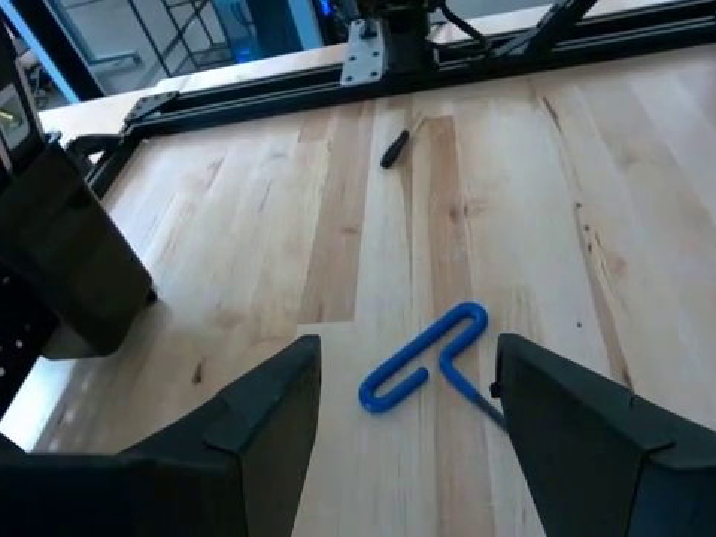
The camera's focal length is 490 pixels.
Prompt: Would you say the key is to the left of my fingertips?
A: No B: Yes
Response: A: No

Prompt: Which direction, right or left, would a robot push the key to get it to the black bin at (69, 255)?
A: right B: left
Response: B: left

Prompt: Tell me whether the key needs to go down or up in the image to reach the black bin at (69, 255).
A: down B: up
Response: B: up

